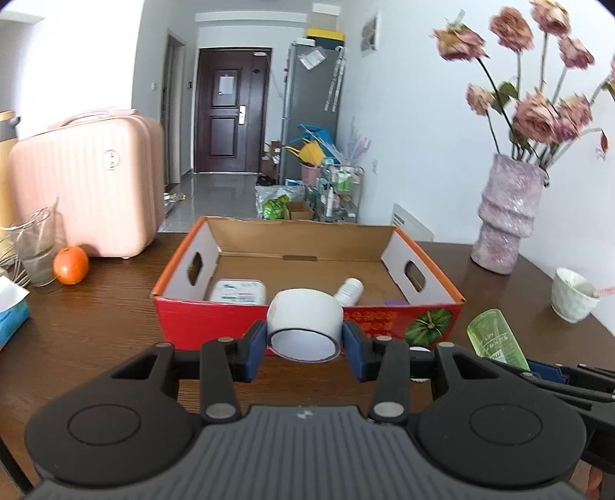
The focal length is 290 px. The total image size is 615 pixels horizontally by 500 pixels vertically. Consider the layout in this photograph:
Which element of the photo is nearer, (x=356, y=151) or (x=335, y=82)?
(x=356, y=151)

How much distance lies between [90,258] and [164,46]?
3258mm

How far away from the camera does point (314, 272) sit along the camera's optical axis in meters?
0.454

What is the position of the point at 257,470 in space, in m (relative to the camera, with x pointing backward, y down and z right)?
(-0.040, 0.038, -0.009)

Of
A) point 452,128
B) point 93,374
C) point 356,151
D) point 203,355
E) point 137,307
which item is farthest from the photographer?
point 356,151

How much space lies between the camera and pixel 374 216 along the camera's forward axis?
5.856 feet

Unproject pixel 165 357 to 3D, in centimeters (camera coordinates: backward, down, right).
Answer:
(-8.4, 3.4, -4.7)

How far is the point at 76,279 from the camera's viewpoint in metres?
0.331

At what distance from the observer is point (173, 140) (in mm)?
3369

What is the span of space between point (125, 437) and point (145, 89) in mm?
3131

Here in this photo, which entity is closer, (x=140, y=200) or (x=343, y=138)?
(x=140, y=200)

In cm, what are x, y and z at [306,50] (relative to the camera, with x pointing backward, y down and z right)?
(-232.0, -203.1, 0.1)

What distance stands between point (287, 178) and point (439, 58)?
2.128 meters

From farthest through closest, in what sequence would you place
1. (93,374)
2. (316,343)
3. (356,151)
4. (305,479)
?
(356,151), (93,374), (316,343), (305,479)

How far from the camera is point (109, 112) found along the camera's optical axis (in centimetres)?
36.2

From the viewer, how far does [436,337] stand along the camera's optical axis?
0.982 ft

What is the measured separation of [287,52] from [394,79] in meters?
3.136

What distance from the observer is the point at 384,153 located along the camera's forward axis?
5.343 feet

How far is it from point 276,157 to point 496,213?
339.7 cm

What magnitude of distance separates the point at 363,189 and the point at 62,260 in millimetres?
1906

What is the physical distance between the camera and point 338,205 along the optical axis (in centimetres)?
202.7

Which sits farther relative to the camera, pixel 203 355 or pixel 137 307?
pixel 137 307

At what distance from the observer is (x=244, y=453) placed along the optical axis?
0.044m
